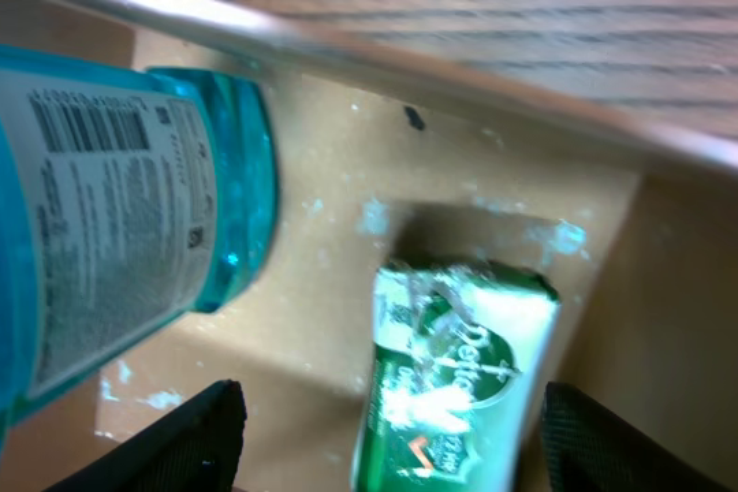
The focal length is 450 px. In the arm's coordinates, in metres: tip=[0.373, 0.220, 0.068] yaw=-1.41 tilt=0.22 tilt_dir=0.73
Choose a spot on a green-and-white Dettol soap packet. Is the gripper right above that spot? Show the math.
Green-and-white Dettol soap packet: pixel (463, 313)
Going straight down, the gripper lands at: (403, 320)
Offset right in the image ≈ 0.019 m
Offset up in the image ≈ 0.004 m
Image right, in the arm's axes = (cos(yaw), sin(yaw)) = (cos(-1.41), sin(-1.41)) = (0.160, -0.987)
Image up, in the arm's axes = (-sin(yaw), cos(yaw)) = (0.987, 0.160)
Move = offset right × image right + offset up × image up = 0.019 × (0.160, -0.987) + 0.004 × (0.987, 0.160) = (0.007, -0.018) m
Goal = tip + move = (0.373, 0.220) + (0.007, -0.018) = (0.380, 0.202) m
Distance to move = √(0.007² + (-0.018)²) = 0.019 m
Lined up (within 0.02 m)? 0.019 < 0.02, so yes
